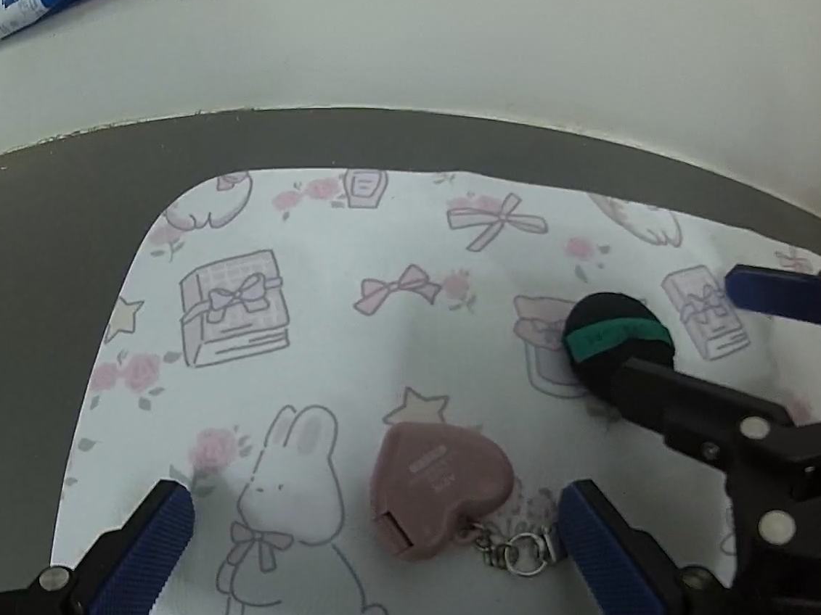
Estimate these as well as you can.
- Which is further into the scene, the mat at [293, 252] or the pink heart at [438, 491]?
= mat
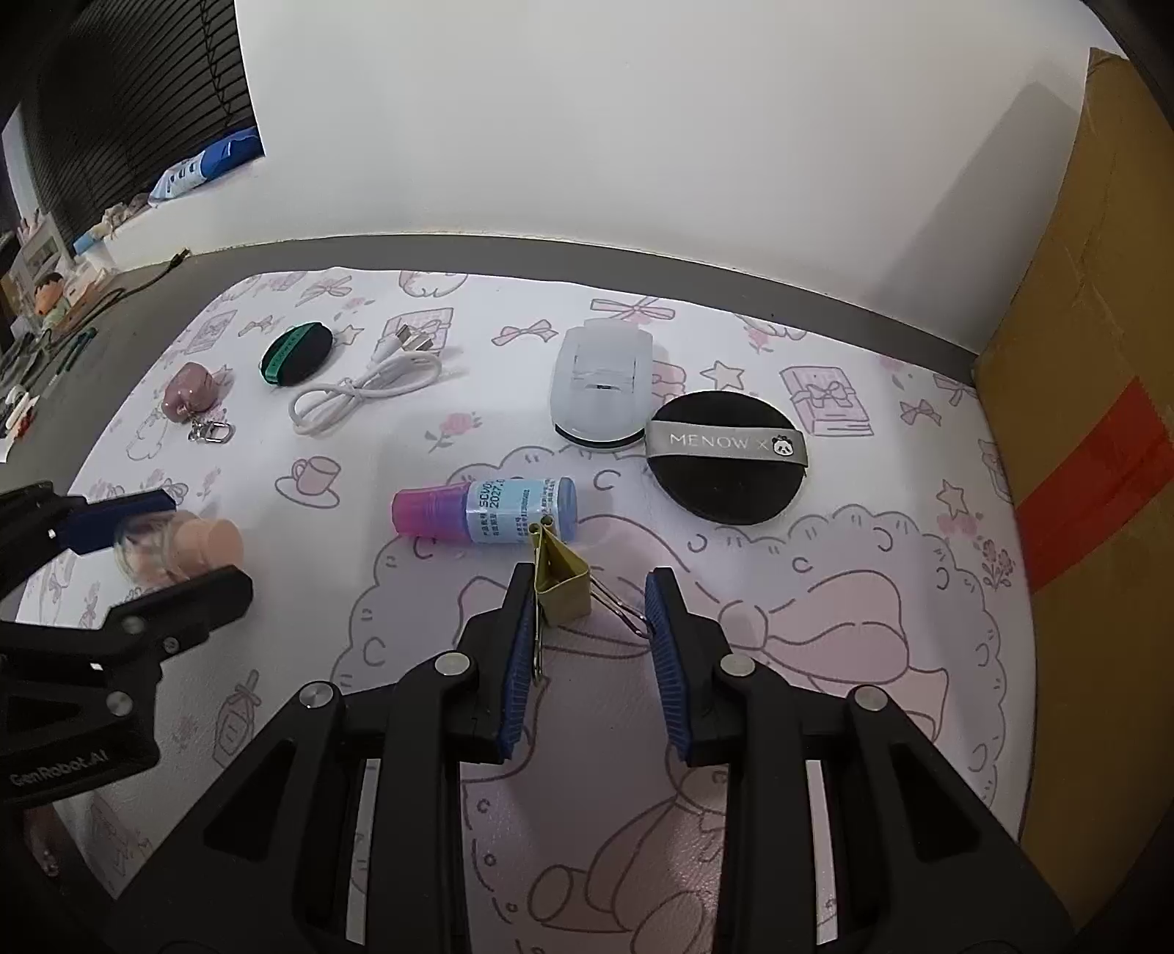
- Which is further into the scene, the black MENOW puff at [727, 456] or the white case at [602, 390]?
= white case
